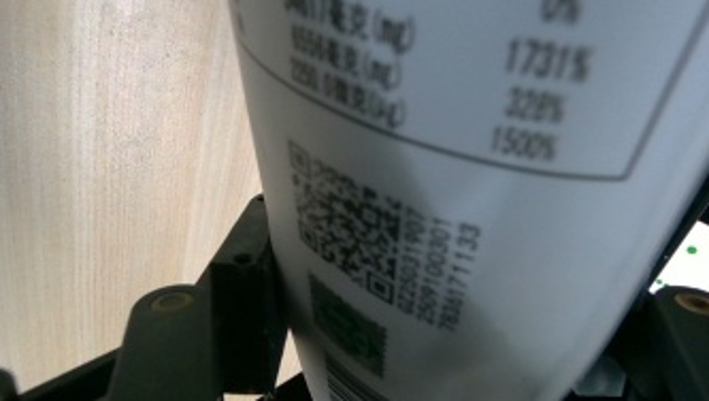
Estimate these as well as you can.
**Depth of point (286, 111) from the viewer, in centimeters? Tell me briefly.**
Looks like 5.6 cm.

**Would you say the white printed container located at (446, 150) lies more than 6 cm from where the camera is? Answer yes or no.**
no

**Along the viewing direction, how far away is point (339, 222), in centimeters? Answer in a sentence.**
I'd estimate 6.2 cm.

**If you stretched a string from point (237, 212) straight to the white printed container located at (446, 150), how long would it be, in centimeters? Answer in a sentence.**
I get 21.2 cm.

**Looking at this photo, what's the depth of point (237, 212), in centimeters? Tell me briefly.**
Estimated at 24.8 cm.

